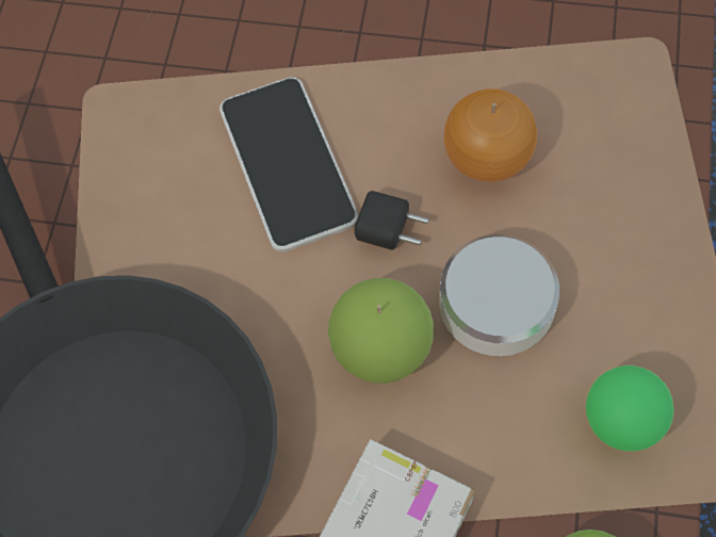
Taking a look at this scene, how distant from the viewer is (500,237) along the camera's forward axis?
30.56 inches

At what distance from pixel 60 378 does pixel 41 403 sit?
22 millimetres

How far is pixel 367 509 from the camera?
2.315ft

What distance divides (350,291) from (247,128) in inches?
7.53

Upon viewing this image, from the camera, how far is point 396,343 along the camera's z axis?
0.717m

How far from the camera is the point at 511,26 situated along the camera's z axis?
0.897 m

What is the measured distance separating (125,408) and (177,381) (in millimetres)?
41

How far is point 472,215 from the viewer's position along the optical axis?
82.4 centimetres

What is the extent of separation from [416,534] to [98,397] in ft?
0.822

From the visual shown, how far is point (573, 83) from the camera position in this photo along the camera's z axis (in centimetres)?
86.9

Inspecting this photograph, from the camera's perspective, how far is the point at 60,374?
781 mm

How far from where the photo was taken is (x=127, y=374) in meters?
0.779

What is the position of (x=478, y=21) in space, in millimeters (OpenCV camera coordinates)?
(102, -208, 901)

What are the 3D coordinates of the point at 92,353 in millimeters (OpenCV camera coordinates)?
(-196, 62, 787)

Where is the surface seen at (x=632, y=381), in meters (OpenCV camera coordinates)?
(0.181, 0.075, 0.705)

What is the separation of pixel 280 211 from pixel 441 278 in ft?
0.464

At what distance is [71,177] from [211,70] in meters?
0.146

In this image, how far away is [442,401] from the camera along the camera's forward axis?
0.764 metres
